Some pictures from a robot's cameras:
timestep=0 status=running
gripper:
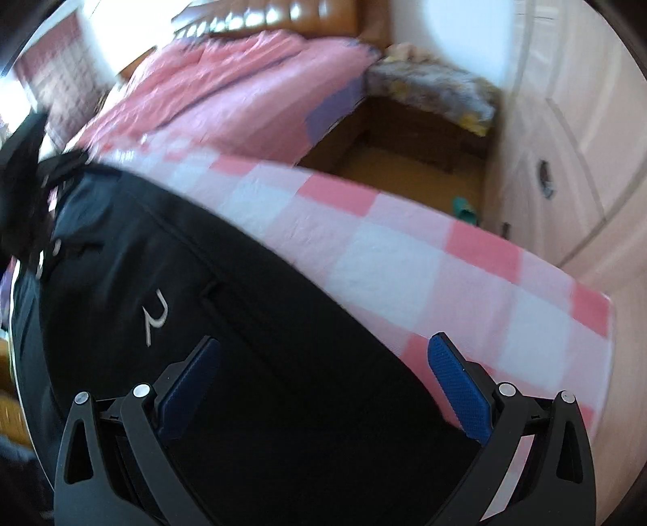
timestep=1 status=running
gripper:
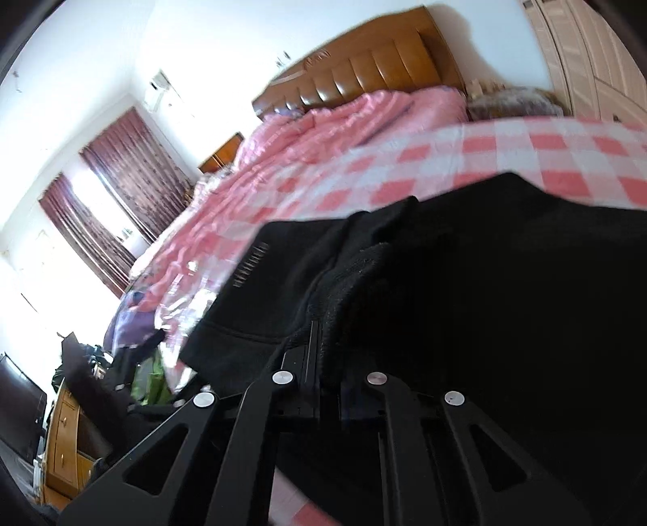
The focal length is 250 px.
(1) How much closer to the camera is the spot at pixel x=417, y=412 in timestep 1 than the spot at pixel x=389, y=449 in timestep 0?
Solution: 0.038 meters
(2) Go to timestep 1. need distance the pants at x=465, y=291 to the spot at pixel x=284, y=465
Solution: 0.173 meters
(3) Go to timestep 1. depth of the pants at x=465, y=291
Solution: 0.142 meters
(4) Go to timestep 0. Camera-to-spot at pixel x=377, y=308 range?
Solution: 0.135 meters
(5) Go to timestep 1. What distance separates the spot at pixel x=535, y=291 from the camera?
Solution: 0.110 meters
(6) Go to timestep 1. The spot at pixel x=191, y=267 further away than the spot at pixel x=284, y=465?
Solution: Yep
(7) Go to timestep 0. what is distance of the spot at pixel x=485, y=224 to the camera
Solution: 0.776 meters
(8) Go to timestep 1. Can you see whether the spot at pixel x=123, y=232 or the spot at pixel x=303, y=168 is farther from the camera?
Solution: The spot at pixel x=123, y=232
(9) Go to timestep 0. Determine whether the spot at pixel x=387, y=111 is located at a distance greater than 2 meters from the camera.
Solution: Nope
